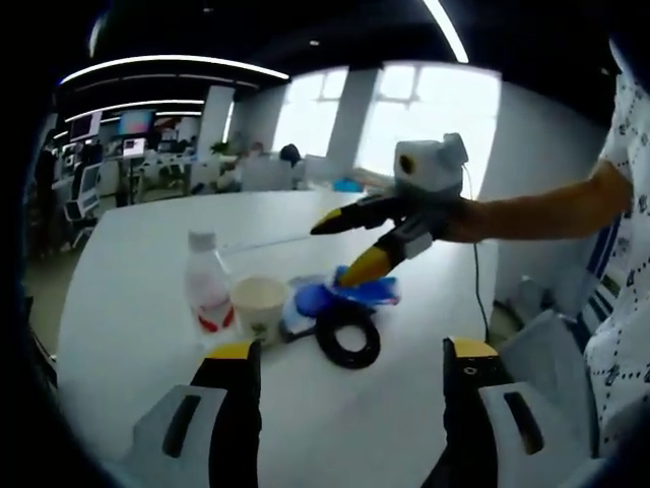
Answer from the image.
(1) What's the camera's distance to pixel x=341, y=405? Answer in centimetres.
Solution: 21.8 cm.
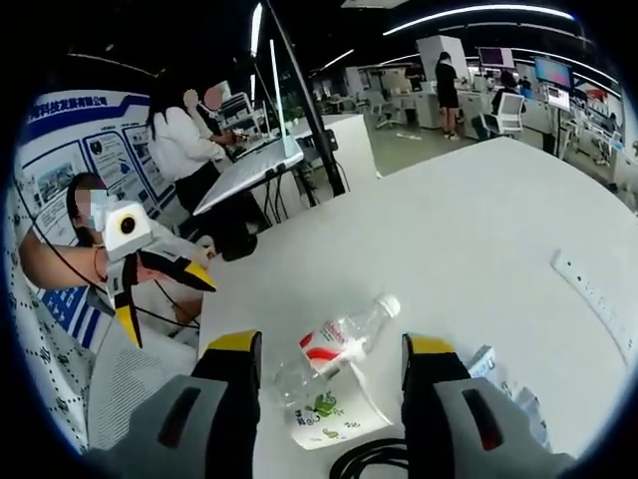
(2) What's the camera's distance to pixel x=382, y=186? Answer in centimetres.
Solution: 50.0 cm.
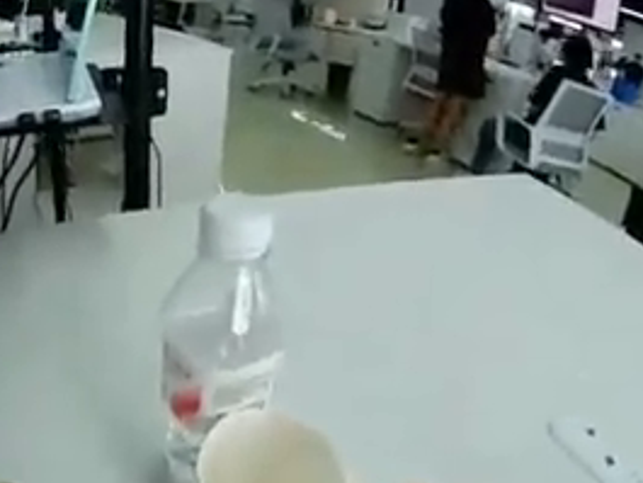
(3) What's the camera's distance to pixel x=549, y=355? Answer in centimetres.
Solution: 47.7 cm.
